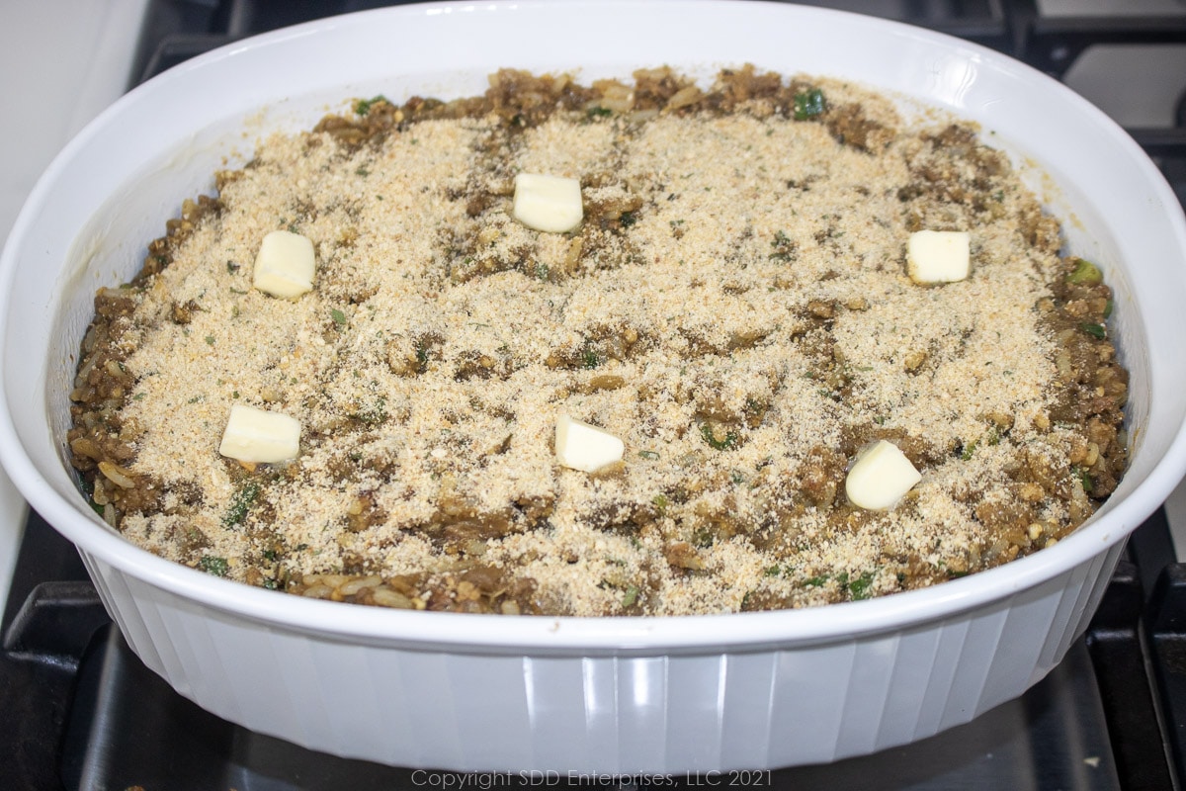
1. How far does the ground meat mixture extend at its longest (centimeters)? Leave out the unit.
27.9
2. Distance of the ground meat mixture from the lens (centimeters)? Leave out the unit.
45.7
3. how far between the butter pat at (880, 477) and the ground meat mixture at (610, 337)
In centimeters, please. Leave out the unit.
8.6
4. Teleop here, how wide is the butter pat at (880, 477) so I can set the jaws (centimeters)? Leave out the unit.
1.5
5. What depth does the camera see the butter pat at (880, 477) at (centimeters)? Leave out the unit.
41.7
